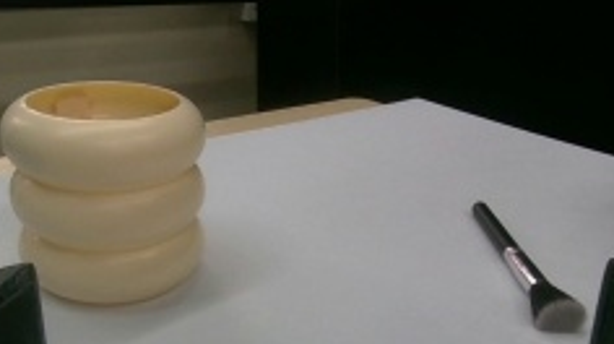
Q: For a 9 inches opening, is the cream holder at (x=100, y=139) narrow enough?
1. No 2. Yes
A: 2.
